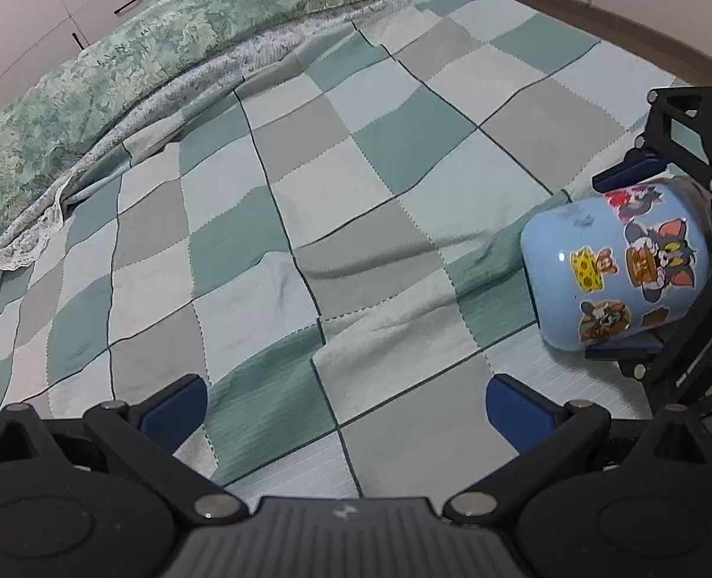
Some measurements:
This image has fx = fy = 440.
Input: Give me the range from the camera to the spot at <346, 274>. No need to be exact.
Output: 33cm
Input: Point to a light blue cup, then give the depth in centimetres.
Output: <617, 263>, 19cm
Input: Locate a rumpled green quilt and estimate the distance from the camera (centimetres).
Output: <144, 49>, 56cm
